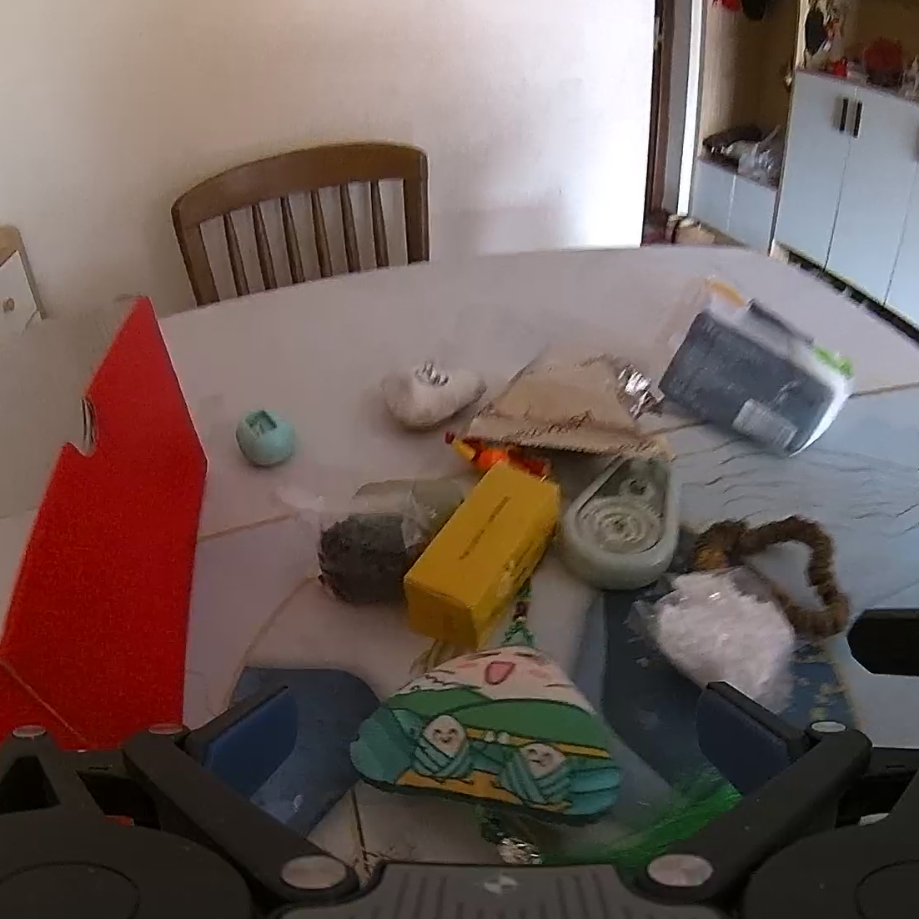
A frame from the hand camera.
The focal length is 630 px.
length estimate for the topmost yellow box:
7.8 centimetres
the topmost yellow box width estimate:
3.7 centimetres
the plush charm @ x=497, y=726 est. width:
6.9 centimetres
